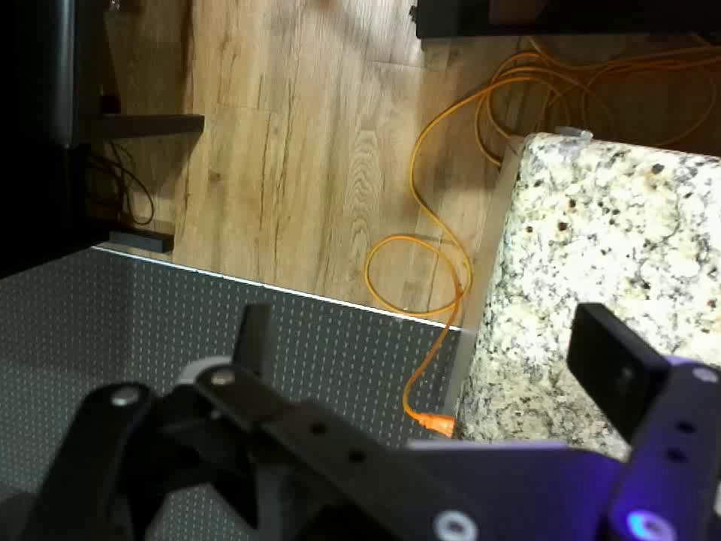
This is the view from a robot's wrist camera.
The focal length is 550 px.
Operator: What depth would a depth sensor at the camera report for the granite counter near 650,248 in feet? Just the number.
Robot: 1.3
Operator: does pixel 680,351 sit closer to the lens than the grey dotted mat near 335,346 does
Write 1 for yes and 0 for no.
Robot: 1
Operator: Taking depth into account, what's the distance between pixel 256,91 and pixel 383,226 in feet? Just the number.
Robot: 1.5
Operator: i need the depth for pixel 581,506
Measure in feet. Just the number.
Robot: 0.3
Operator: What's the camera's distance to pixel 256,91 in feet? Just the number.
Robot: 4.3
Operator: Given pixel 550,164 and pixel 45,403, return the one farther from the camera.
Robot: pixel 45,403
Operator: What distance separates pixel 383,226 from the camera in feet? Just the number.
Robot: 4.4
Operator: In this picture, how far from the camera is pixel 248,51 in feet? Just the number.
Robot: 4.2
